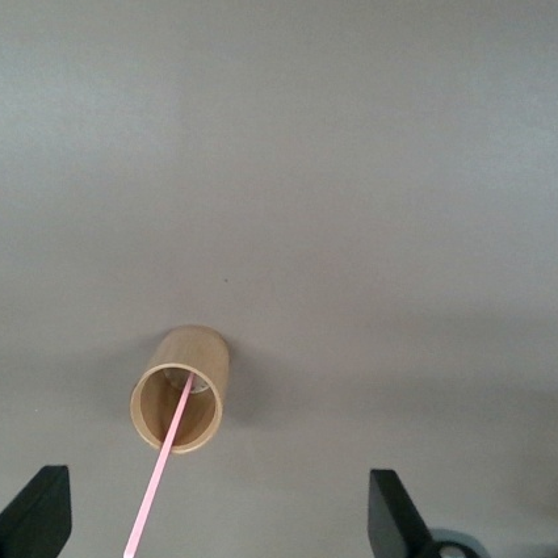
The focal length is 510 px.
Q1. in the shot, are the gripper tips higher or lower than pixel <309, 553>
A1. The gripper tips are higher in the shot.

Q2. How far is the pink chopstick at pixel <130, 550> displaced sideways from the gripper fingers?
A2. 0.080 m to the left, approximately.

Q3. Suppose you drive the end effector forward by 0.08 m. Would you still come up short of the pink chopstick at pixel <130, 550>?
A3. yes

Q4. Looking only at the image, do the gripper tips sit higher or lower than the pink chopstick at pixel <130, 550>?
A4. In the image, the gripper tips appear higher than the pink chopstick at pixel <130, 550>.

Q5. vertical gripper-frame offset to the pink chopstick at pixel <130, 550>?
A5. 0.148 m down.

